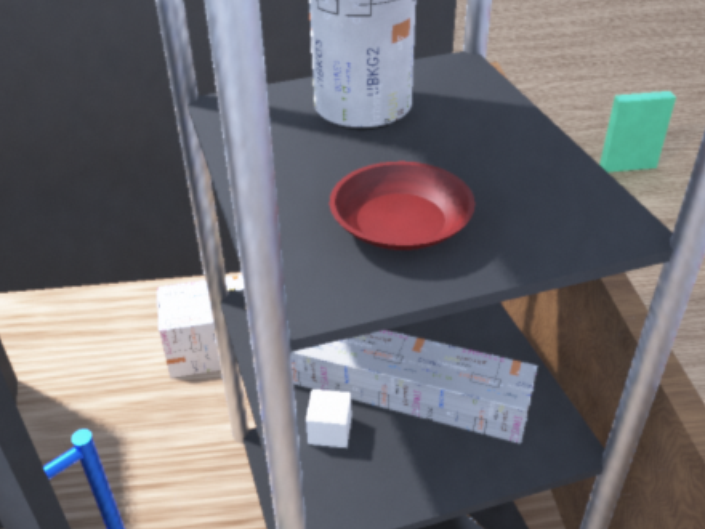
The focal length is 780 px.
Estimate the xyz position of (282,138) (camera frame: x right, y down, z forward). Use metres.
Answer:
(-0.046, -0.082, 0.507)

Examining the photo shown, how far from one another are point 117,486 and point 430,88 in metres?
0.486

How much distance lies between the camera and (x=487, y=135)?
506 mm

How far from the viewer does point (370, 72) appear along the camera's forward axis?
48.3cm

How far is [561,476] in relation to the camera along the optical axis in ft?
1.734

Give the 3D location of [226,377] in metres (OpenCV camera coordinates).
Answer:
(-0.119, 0.106, 0.729)

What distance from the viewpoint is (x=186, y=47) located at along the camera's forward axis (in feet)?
1.715

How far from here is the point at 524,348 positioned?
0.620 m

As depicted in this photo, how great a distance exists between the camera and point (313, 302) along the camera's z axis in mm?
386

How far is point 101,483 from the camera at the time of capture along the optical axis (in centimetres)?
46.7

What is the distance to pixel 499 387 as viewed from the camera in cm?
54.1

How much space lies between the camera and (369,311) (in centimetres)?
38.0

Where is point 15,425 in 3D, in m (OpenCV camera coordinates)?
(-0.162, 0.077, 0.367)
